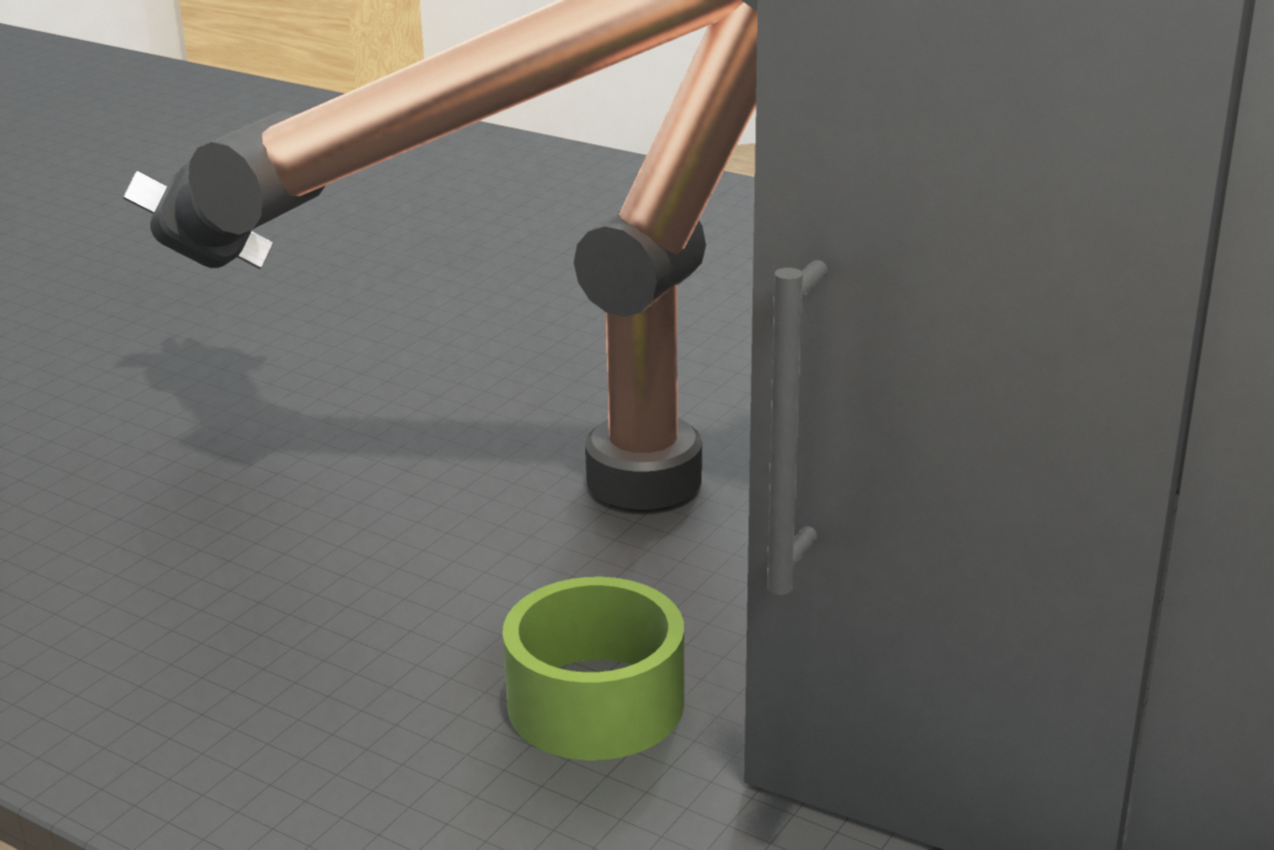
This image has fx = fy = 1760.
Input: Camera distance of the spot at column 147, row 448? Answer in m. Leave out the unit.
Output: 1.160
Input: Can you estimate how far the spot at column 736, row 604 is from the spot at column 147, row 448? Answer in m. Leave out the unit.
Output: 0.423
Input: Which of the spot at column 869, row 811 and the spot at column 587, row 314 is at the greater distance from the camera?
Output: spot at column 587, row 314
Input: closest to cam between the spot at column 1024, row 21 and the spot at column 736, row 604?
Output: spot at column 1024, row 21
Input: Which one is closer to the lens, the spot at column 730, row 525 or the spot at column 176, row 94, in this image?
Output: spot at column 730, row 525
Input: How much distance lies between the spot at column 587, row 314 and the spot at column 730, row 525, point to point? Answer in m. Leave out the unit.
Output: 0.318
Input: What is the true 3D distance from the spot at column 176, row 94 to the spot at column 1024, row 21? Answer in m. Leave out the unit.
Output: 1.357
